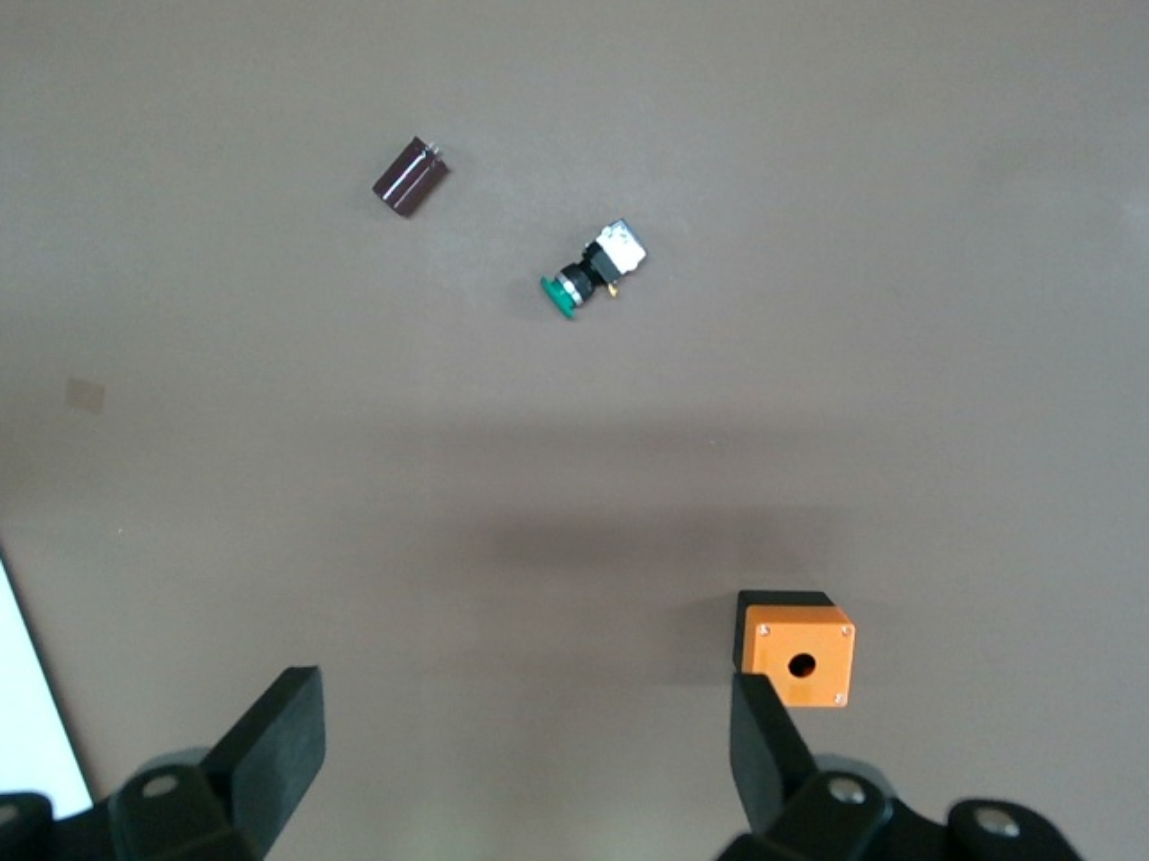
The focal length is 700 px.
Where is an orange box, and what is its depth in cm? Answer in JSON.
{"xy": [796, 635], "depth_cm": 53.7}
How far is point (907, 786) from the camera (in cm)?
62.8
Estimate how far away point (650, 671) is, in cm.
60.7
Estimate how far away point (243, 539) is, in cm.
58.4
